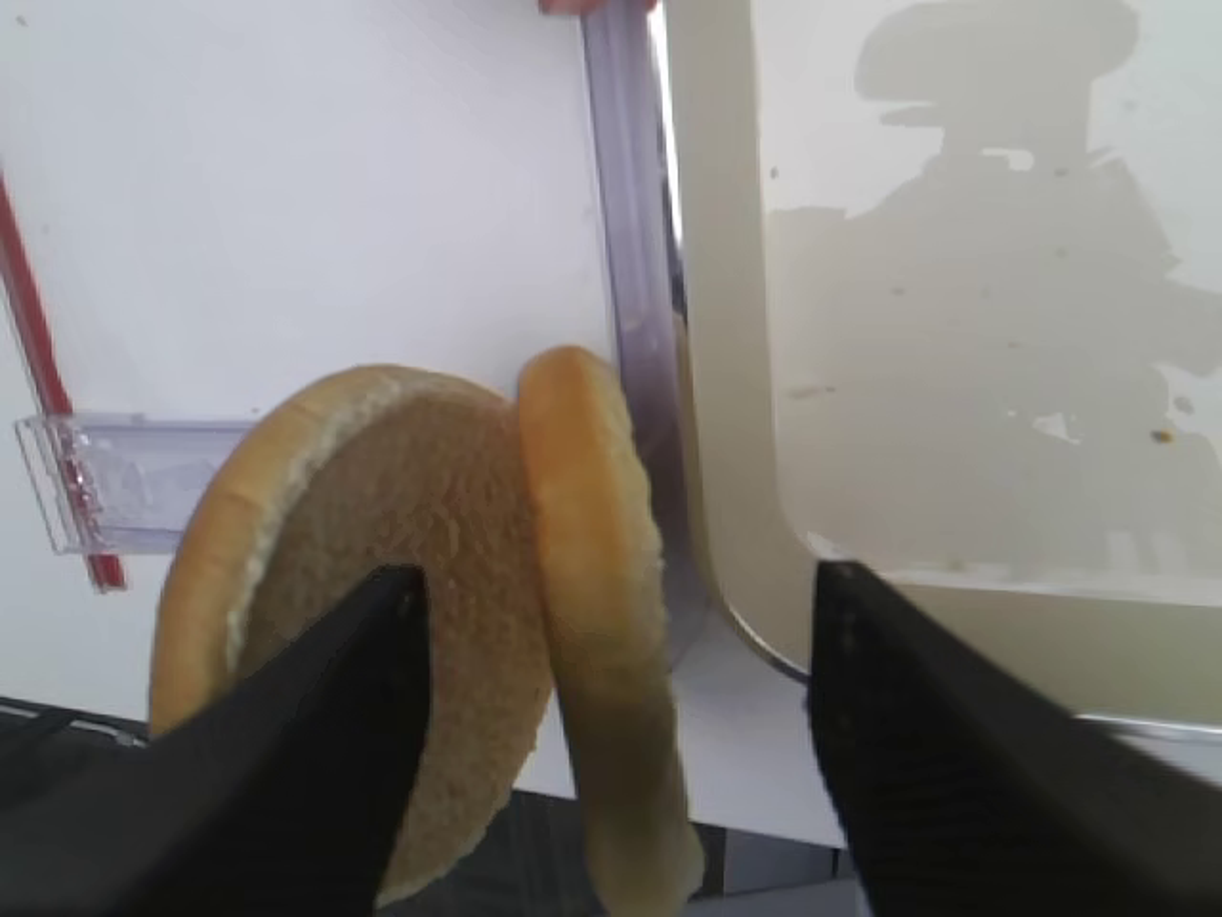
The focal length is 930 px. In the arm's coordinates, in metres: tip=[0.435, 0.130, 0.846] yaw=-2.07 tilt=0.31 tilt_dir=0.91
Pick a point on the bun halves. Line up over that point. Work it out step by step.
Bun halves: at (478, 612)
Spot straight below the gripper: (621, 629)
Error right in the picture ~ -0.038 m
Error up in the picture ~ -0.024 m
Picture right, in the arm's axes = (cos(yaw), sin(yaw)) = (cos(-2.07), sin(-2.07)) = (-0.479, -0.878)
Picture up, in the arm's axes = (-sin(yaw), cos(yaw)) = (0.878, -0.479)
Move = error right * picture right + error up * picture up = -0.038 * (-0.479, -0.878) + (-0.024) * (0.878, -0.479) = (-0.003, 0.045) m
Target = tip + move = (0.435, 0.130) + (-0.003, 0.045) = (0.432, 0.175) m
Distance to move = sqrt((-0.003)**2 + 0.045**2) = 0.045 m
Lined up already (within 0.02 m)? 0.045 >= 0.02, so no
